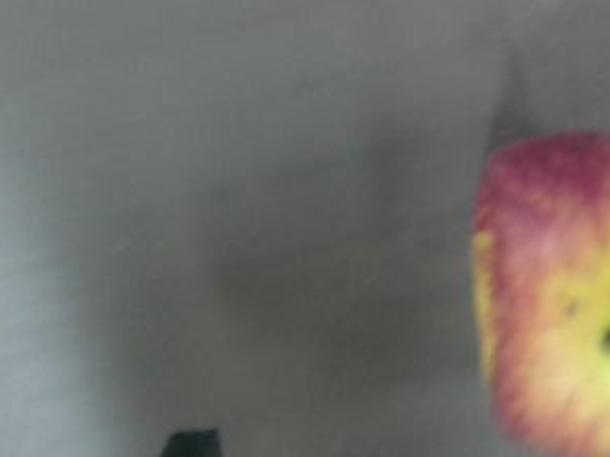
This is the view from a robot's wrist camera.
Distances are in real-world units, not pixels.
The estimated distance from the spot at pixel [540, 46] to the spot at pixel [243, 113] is 0.072 m.
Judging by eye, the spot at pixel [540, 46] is 0.223 m from the camera.
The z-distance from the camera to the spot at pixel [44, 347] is 0.255 m.
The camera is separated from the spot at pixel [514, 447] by 0.251 m.
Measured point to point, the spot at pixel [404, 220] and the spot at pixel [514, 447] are 0.067 m apart.
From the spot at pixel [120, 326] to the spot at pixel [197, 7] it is 0.081 m.
